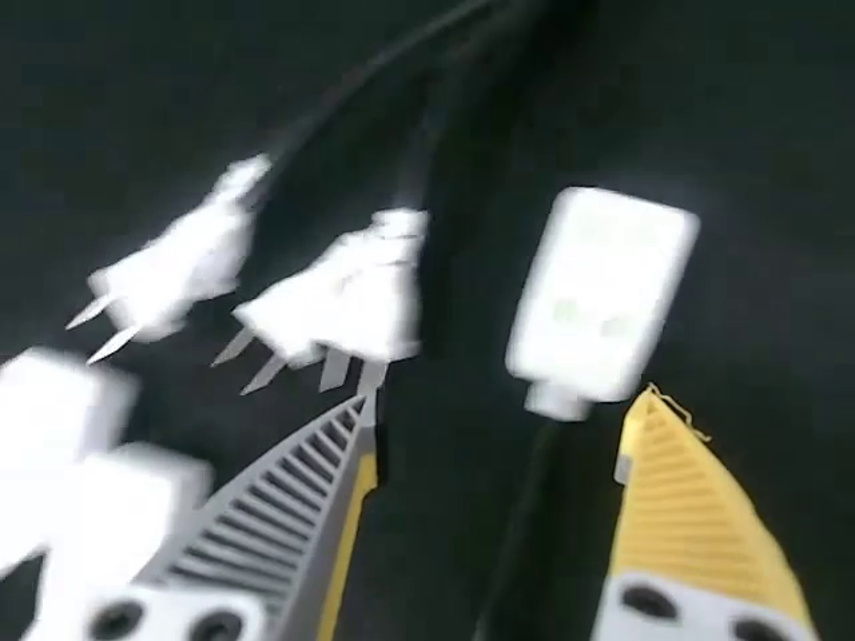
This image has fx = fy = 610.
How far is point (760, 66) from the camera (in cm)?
17.5
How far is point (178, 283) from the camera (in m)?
0.173
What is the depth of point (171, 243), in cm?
17.5
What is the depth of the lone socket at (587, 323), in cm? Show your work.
Physical size ≈ 6.2 cm
Opposite edges: (554, 418), (633, 197)
Size in pixels = √((633 − 554)² + (418 − 197)²) = 235 px
Depth = focal length × physical size / size in pixels = 610 × 6.2 / 235 = 16.1 cm
